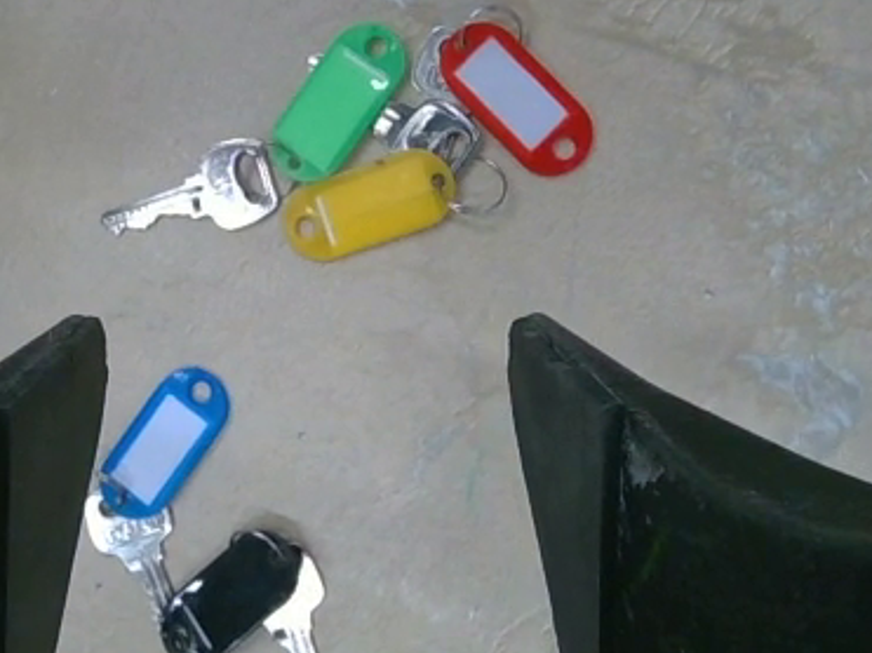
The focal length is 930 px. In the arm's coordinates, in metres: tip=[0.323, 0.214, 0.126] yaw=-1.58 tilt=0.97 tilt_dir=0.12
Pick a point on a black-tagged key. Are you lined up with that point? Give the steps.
Black-tagged key: at (245, 586)
Going straight down, the gripper lands at: (382, 315)
Gap right in the picture ≈ -0.038 m
Gap up in the picture ≈ -0.074 m
Picture right, in the arm's axes = (cos(yaw), sin(yaw)) = (cos(-1.58), sin(-1.58)) = (-0.009, -1.000)
Picture up, in the arm's axes = (-sin(yaw), cos(yaw)) = (1.000, -0.009)
Move = gap right × picture right + gap up × picture up = -0.038 × (-0.009, -1.000) + (-0.074) × (1.000, -0.009) = (-0.074, 0.039) m
Target = tip + move = (0.323, 0.214) + (-0.074, 0.039) = (0.249, 0.253) m
Length of the move = √((-0.074)² + 0.039²) = 0.084 m
Lined up (within 0.02 m)? 0.084 ≥ 0.02, so no
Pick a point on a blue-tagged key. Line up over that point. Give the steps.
Blue-tagged key: at (184, 416)
Going straight down, the gripper lands at: (382, 315)
Gap right in the picture ≈ -0.057 m
Gap up in the picture ≈ -0.029 m
Picture right, in the arm's axes = (cos(yaw), sin(yaw)) = (cos(-1.58), sin(-1.58)) = (-0.009, -1.000)
Picture up, in the arm's axes = (-sin(yaw), cos(yaw)) = (1.000, -0.009)
Move = gap right × picture right + gap up × picture up = -0.057 × (-0.009, -1.000) + (-0.029) × (1.000, -0.009) = (-0.028, 0.057) m
Target = tip + move = (0.323, 0.214) + (-0.028, 0.057) = (0.295, 0.271) m
Length of the move = √((-0.028)² + 0.057²) = 0.064 m
Already lined up (within 0.02 m)? 0.064 ≥ 0.02, so no
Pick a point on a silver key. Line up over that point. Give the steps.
Silver key: at (121, 539)
Going straight down, the gripper lands at: (382, 315)
Gap right in the picture ≈ -0.077 m
Gap up in the picture ≈ -0.065 m
Picture right, in the arm's axes = (cos(yaw), sin(yaw)) = (cos(-1.58), sin(-1.58)) = (-0.009, -1.000)
Picture up, in the arm's axes = (-sin(yaw), cos(yaw)) = (1.000, -0.009)
Move = gap right × picture right + gap up × picture up = -0.077 × (-0.009, -1.000) + (-0.065) × (1.000, -0.009) = (-0.064, 0.078) m
Target = tip + move = (0.323, 0.214) + (-0.064, 0.078) = (0.259, 0.292) m
Length of the move = √((-0.064)² + 0.078²) = 0.101 m
Already lined up (within 0.02 m)? 0.101 ≥ 0.02, so no
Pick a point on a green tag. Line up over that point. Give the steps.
Green tag: at (330, 116)
Going straight down, the gripper lands at: (382, 315)
Gap right in the picture ≈ -0.014 m
Gap up in the picture ≈ 0.056 m
Picture right, in the arm's axes = (cos(yaw), sin(yaw)) = (cos(-1.58), sin(-1.58)) = (-0.009, -1.000)
Picture up, in the arm's axes = (-sin(yaw), cos(yaw)) = (1.000, -0.009)
Move = gap right × picture right + gap up × picture up = -0.014 × (-0.009, -1.000) + 0.056 × (1.000, -0.009) = (0.056, 0.013) m
Target = tip + move = (0.323, 0.214) + (0.056, 0.013) = (0.379, 0.227) m
Length of the move = √(0.056² + 0.013²) = 0.057 m
Already lined up (within 0.02 m)? 0.057 ≥ 0.02, so no
